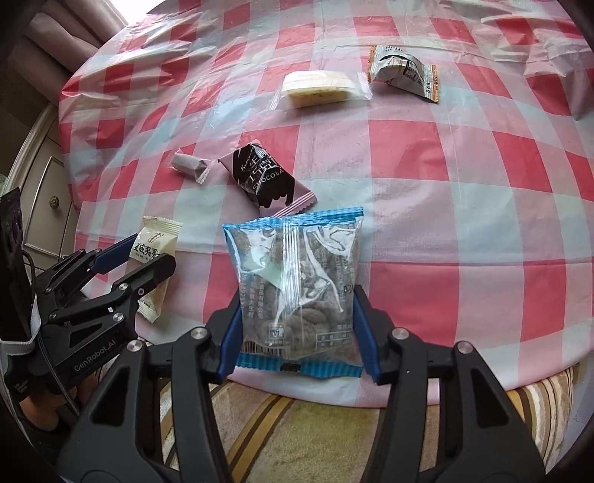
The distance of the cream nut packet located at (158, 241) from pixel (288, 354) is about 5.0 inches.
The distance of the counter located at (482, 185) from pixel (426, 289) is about 3.4 inches.
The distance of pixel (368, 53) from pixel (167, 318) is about 13.1 inches.
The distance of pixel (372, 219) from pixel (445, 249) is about 2.0 inches.
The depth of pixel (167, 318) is 6.2 inches.
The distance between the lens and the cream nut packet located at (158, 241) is 6.0 inches.
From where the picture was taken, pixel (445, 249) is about 4.7 inches away.
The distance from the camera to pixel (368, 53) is 7.5 inches.
